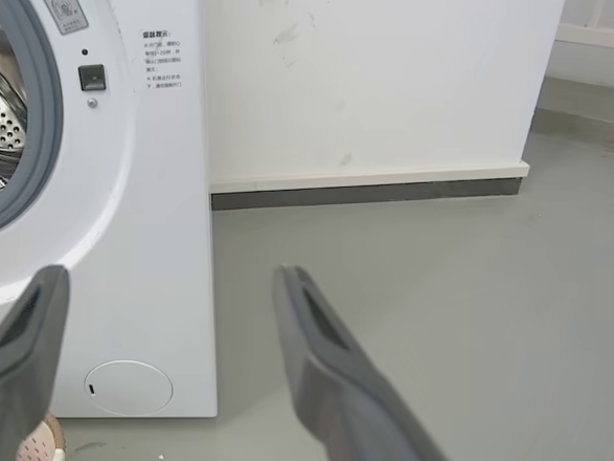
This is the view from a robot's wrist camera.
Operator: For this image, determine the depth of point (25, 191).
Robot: 0.467 metres.
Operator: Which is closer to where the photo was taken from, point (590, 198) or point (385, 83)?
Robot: Point (385, 83).
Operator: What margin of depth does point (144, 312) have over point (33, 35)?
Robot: 0.157 metres.
